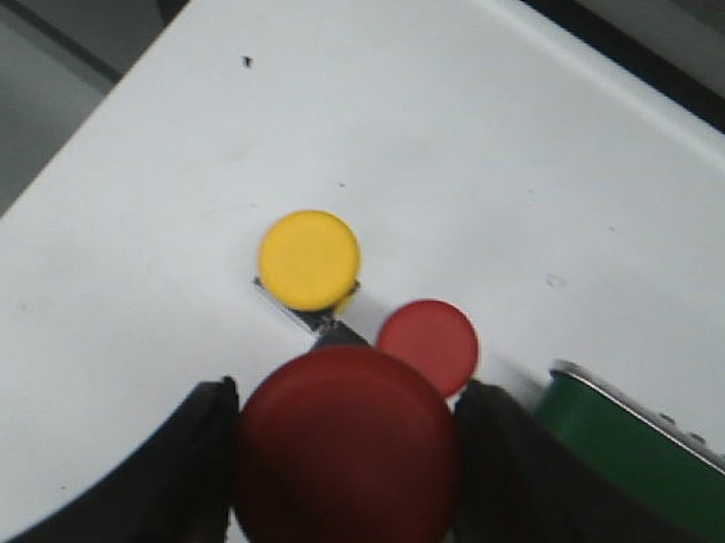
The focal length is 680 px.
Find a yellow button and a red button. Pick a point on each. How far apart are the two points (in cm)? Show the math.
Yellow button: at (310, 255), depth ≈ 25.0 cm
Red button: at (347, 458), depth ≈ 10.6 cm
Difference across the image ≈ 3.8 cm
Depth difference = 25.0 - 10.6 = 14.4 cm
Total distance = √(difference across the image² + depth difference²) = √(3.8² + 14.4²) = 14.9 cm
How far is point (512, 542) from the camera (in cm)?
9.1
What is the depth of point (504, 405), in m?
0.110
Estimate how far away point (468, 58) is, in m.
0.354
